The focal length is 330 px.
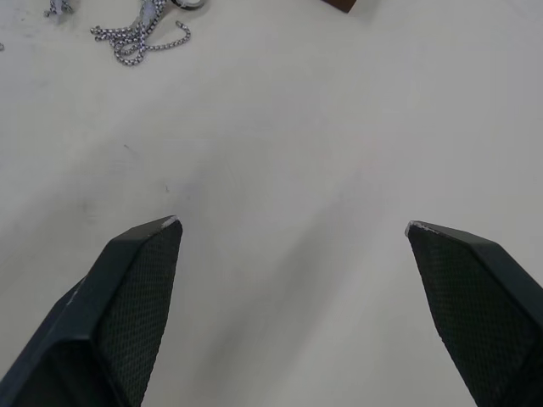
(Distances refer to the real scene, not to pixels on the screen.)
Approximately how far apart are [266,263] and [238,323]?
2.8 cm

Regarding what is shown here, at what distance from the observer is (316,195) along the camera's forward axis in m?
0.160

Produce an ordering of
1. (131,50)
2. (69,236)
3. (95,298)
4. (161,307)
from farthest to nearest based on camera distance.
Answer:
(131,50) → (69,236) → (161,307) → (95,298)

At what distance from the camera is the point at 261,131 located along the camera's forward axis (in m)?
0.161

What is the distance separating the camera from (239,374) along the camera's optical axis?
0.126m

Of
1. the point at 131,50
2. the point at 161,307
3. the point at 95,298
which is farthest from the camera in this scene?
the point at 131,50

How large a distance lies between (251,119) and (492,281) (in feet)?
0.406

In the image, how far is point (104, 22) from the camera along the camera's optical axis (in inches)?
6.12

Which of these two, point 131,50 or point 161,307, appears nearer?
point 161,307

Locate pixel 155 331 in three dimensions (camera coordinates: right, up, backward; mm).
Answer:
(-27, -31, -78)

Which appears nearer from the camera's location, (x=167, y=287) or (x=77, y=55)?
(x=167, y=287)

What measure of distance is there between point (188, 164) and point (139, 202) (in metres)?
0.027

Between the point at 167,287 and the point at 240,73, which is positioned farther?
the point at 240,73

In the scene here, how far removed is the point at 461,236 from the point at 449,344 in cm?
2.7

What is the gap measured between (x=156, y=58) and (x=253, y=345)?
0.453ft

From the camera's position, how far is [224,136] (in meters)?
0.156

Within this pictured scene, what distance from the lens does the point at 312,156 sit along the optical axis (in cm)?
16.5

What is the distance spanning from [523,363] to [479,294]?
0.046 feet

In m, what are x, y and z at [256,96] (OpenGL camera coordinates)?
(-0.007, 0.053, -0.165)

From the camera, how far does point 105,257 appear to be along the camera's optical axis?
0.068 m

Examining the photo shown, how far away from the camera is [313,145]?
0.166 meters

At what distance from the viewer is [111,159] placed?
5.56 inches

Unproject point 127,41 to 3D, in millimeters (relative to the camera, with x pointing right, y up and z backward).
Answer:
(-68, 77, -156)
